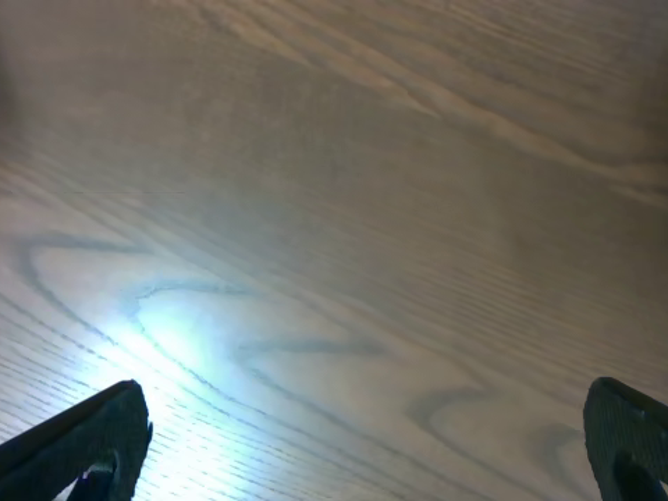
Tell me the distance from the viewpoint to pixel (32, 416). Report lengths in centimetres. Tell me briefly. 35.6 cm.
What's the depth of pixel (441, 38) in this frame? Report lengths in centimetres. Tell me briefly. About 34.7 cm.
nearer the camera? pixel (107, 429) or pixel (347, 148)
Answer in a sentence. The nearer one is pixel (107, 429).
How far from the camera would you say pixel (489, 160) is? Report lengths in centimetres. Tell me briefly. Close to 34.0 cm.
What's the camera depth reading for pixel (565, 441)? Report lengths in centimetres. Answer in a sentence. The depth is 32.6 cm.
What distance is pixel (82, 397) from the camera at? Report lengths in centimetres. Answer in a sentence. That's 35.4 cm.
If you measured straight from pixel (489, 160) to pixel (347, 148) with a ruler, what would you get? Report lengths in centimetres. Tell me briefly. Best guess: 10.9 cm.
